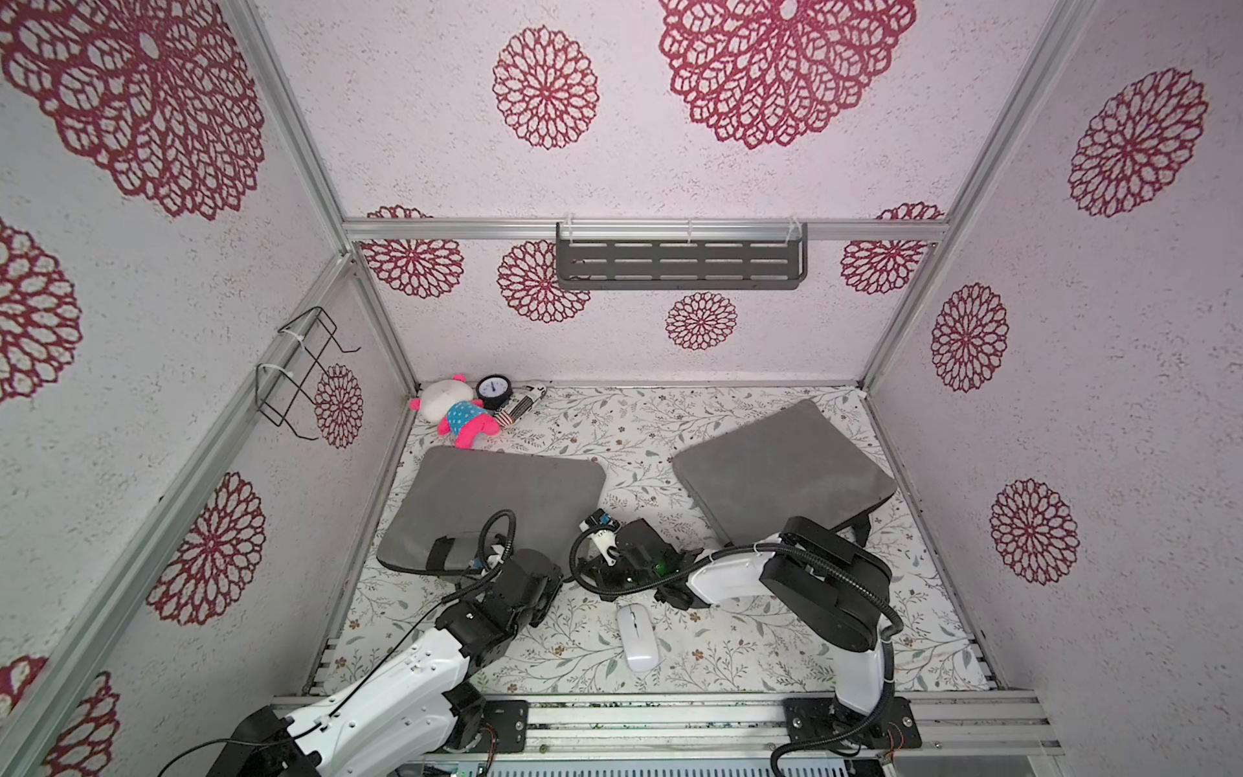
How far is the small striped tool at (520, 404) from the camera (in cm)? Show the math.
Real size ≈ 14.8 cm
Opposite edges: (497, 423), (544, 386)
Size in the image = √((544 − 497)² + (423 − 386)²) = 60 px
Focal length ≈ 480 px
Depth = focal length × real size / size in the image = 480 × 14.8 / 60 = 118.4 cm
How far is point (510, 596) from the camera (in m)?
0.634
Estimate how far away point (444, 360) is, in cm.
121.7
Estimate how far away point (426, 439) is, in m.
1.133
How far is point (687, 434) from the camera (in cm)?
114.0
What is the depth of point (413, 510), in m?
0.972
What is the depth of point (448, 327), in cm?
113.9
